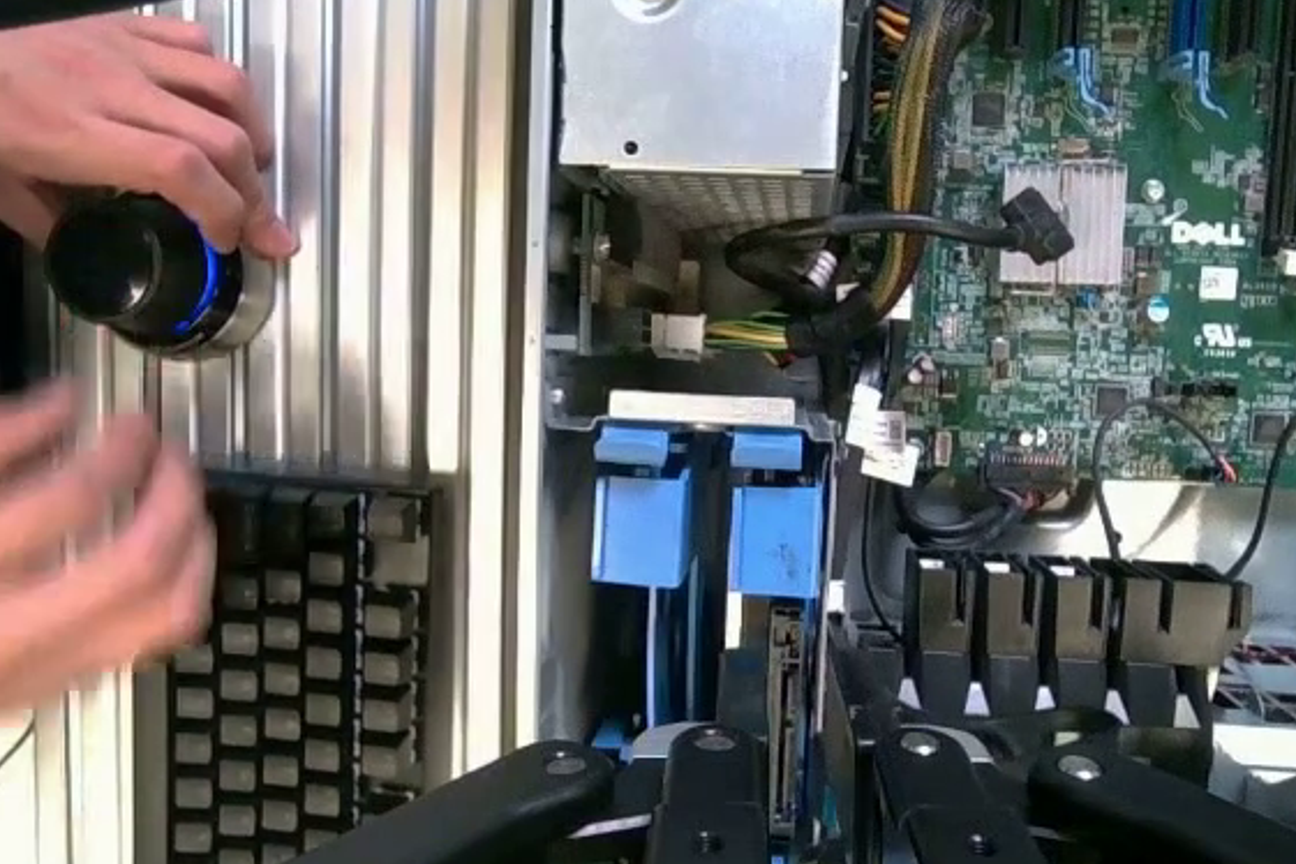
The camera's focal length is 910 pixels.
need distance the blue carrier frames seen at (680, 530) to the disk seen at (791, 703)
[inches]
Measured in 3D, the distance from the blue carrier frames seen at (680, 530) to the disk seen at (791, 703) is 2.0in.
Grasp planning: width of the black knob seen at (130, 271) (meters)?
In reality, the black knob seen at (130, 271) is 0.054m wide.
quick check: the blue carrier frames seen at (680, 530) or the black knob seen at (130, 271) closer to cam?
Measured from the camera, the closer of the blue carrier frames seen at (680, 530) and the black knob seen at (130, 271) is the blue carrier frames.
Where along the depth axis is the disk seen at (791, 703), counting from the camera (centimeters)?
Measured from the camera, the disk seen at (791, 703) is 22.4cm away.
